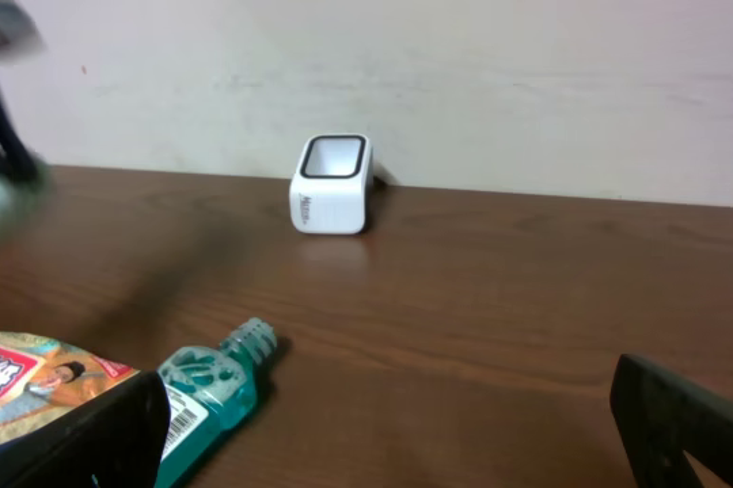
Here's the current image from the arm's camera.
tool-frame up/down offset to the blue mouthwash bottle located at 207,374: 124 millimetres down.
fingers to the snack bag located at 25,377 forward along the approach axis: 157 millimetres.
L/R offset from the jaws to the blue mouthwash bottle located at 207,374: 112 millimetres to the left.
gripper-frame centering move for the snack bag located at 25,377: 240 millimetres to the left, 135 millimetres down.
